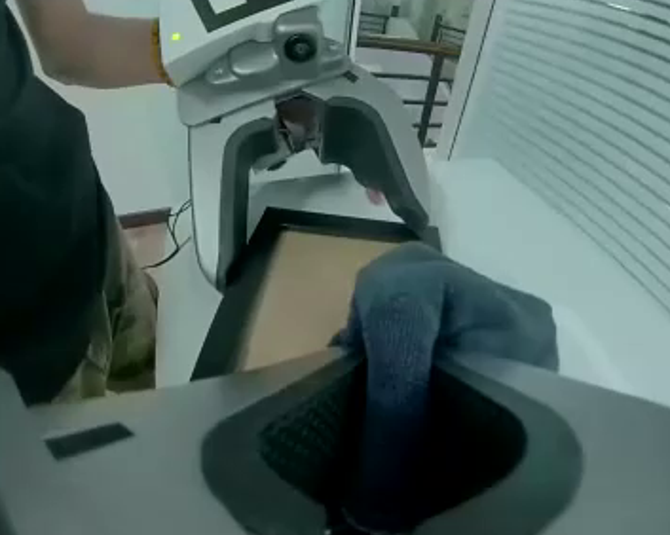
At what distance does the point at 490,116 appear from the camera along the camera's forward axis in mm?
449

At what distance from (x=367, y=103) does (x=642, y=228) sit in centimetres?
41.3

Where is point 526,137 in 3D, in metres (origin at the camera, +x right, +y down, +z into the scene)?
(0.331, -0.220, 0.388)

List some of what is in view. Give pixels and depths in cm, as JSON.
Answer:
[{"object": "cloth", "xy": [429, 313], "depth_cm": 9.1}]

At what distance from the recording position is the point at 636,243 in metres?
0.261

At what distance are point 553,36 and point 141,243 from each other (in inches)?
77.12

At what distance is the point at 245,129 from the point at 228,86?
25mm

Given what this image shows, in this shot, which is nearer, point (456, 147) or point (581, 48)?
point (581, 48)

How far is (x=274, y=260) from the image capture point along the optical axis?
0.540ft

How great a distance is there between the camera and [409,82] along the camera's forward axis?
5.518ft

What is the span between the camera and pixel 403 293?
9.5 centimetres

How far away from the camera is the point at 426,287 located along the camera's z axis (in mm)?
96

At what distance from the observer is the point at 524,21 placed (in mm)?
295

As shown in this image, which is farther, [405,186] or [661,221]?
[661,221]

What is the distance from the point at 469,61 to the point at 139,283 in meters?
0.682

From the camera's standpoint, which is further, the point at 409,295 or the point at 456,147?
the point at 456,147

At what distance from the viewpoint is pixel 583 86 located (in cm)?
25.7

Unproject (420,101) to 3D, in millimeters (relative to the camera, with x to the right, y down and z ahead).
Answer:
(590, -1205, 1776)
